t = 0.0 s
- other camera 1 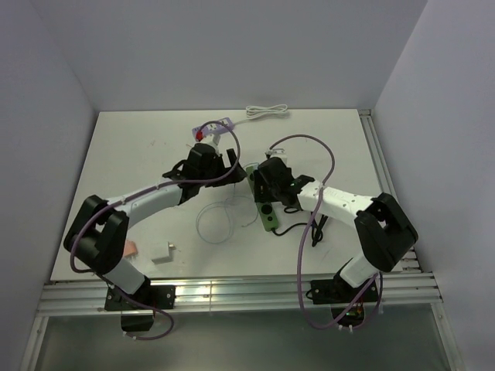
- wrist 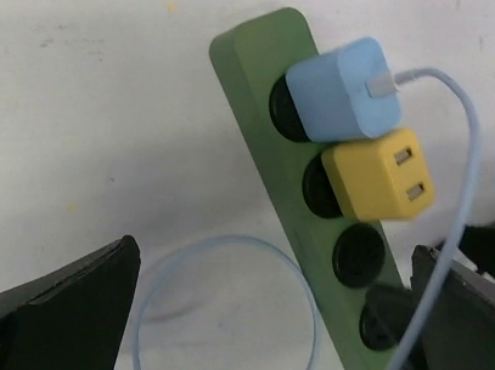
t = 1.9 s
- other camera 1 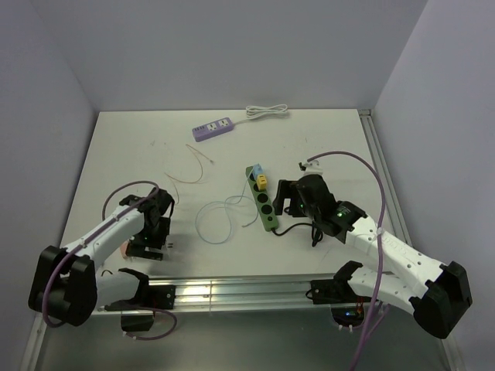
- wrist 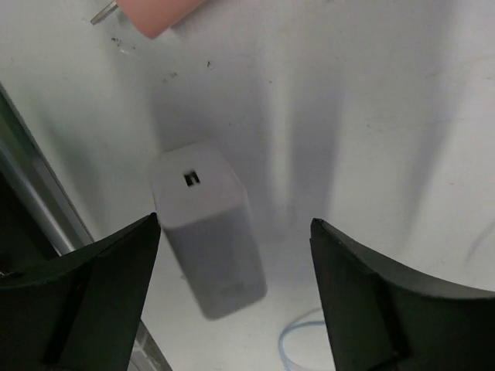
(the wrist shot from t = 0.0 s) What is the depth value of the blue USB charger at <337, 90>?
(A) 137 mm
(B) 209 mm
(B) 209 mm

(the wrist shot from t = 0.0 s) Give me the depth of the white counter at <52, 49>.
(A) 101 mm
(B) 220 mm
(B) 220 mm

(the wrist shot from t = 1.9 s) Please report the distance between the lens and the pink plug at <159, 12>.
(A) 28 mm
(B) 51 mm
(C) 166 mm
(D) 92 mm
(D) 92 mm

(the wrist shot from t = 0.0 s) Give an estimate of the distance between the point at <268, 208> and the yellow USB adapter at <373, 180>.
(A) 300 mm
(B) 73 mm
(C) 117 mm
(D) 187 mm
(B) 73 mm

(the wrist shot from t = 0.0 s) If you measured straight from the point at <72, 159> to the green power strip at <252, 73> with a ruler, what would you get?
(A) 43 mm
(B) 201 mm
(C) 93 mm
(C) 93 mm

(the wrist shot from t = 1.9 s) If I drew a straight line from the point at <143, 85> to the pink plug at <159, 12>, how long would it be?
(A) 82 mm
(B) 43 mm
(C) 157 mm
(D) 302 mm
(B) 43 mm

